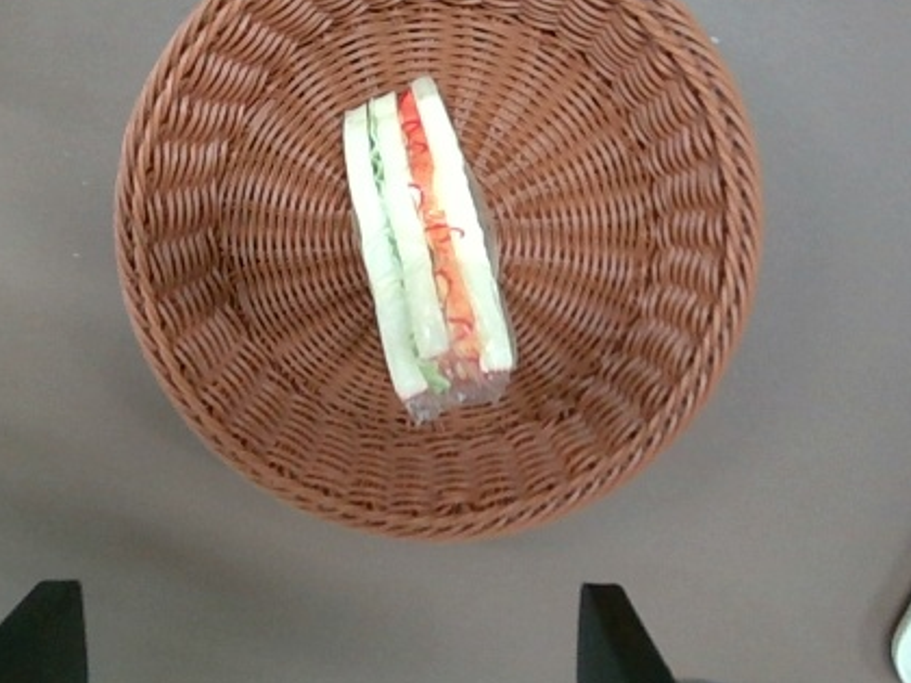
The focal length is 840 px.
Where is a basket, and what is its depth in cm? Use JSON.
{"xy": [222, 361], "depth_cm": 42.8}
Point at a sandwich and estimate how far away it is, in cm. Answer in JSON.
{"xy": [428, 254], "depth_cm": 33.7}
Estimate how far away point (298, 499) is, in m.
0.42
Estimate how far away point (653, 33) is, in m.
0.35
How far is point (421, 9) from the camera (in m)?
0.40
